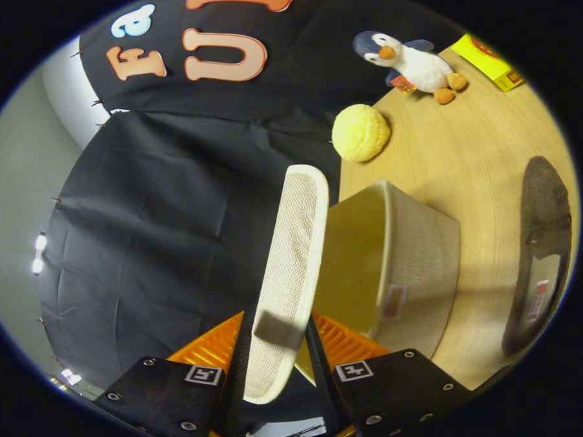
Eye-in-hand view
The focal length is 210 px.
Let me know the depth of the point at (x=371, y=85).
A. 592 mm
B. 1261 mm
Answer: A. 592 mm
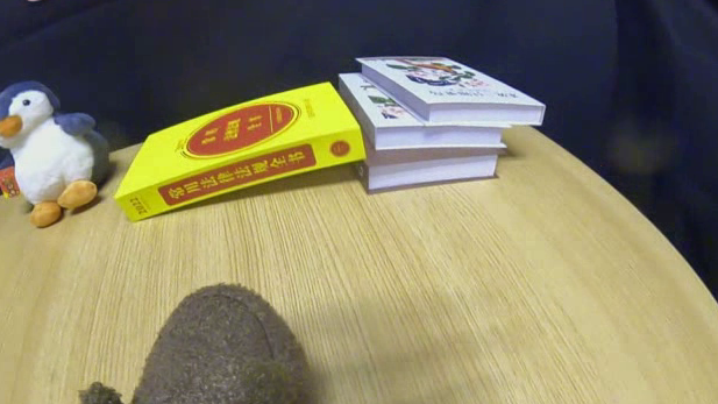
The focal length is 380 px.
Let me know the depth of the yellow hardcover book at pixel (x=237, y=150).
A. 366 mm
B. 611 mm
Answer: A. 366 mm
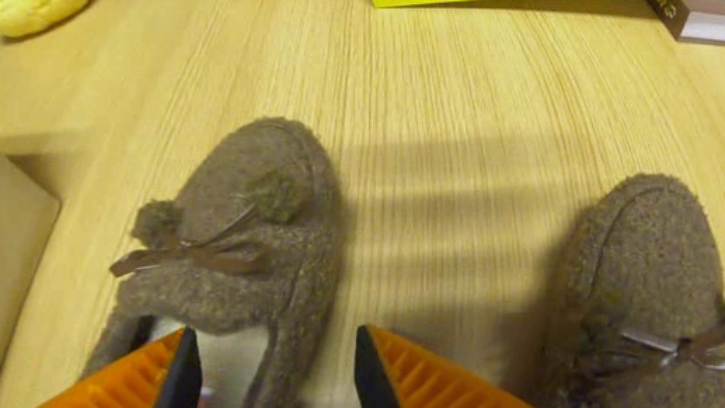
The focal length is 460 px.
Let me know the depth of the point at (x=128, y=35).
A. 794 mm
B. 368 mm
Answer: B. 368 mm
